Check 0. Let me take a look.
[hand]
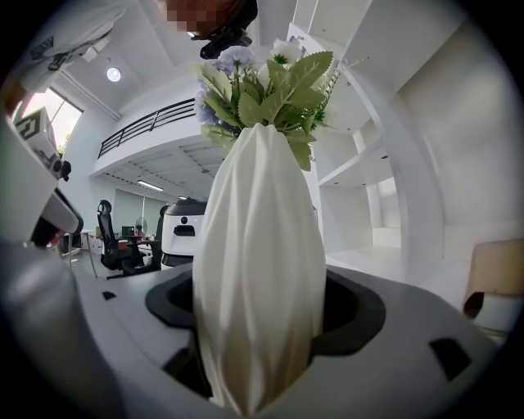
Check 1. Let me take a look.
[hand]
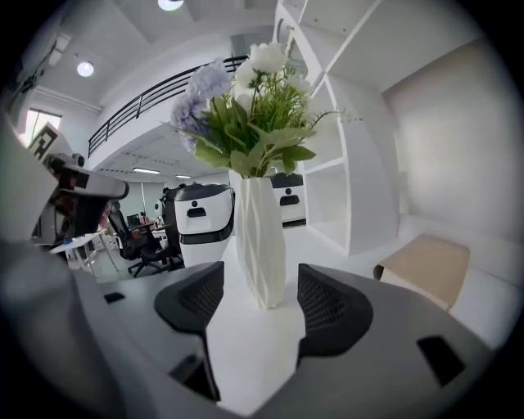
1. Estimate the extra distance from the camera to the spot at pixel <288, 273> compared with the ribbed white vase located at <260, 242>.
4.7 inches
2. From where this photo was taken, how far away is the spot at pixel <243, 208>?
6.4 inches
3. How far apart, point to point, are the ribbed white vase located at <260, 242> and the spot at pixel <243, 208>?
2.1 inches
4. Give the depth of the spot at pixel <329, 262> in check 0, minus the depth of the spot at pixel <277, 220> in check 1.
6.1 inches
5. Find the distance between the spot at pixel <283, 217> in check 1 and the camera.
40.6 inches
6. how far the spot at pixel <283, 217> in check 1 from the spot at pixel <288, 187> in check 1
10.2 inches
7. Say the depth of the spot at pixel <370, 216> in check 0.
15.9 inches
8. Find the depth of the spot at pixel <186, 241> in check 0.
31.6 inches
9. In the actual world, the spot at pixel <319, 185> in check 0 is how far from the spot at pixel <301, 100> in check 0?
13.6 inches
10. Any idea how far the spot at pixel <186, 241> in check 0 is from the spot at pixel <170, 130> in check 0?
92.9 inches
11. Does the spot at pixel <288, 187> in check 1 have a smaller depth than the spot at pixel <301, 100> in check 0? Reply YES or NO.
NO
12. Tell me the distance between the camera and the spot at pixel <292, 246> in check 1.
16.4 inches
